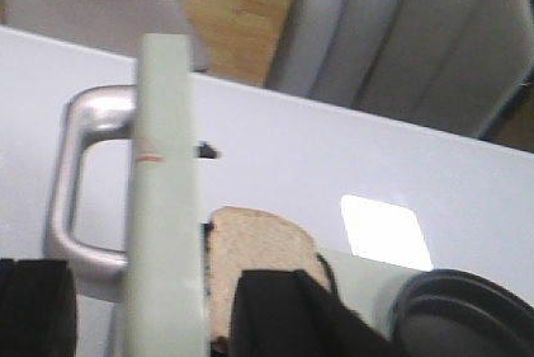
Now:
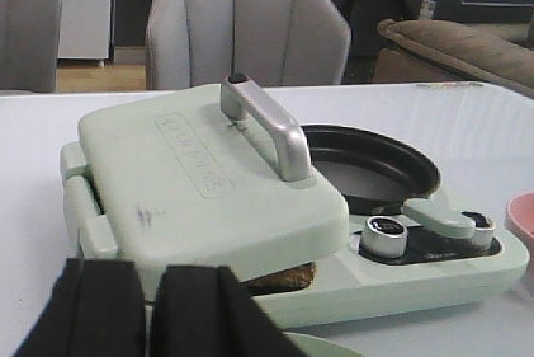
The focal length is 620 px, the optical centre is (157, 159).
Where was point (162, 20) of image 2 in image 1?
out of view
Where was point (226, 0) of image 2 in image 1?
out of view
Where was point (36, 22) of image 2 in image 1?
out of view
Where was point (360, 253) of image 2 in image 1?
out of view
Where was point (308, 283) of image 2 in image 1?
out of view
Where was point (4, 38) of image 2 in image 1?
out of view
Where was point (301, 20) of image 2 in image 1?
[485, 16]
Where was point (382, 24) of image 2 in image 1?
out of view
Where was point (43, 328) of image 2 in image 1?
on the gripper
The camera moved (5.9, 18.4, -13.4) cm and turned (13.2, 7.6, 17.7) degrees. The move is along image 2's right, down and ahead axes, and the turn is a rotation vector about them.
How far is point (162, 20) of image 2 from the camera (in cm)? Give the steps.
Same point in image 1: out of view, so can't triangulate
Depth by eye ≈ 135.9 cm
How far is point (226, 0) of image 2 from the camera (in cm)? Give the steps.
Same point in image 1: out of view, so can't triangulate
Depth by eye ≈ 147.2 cm
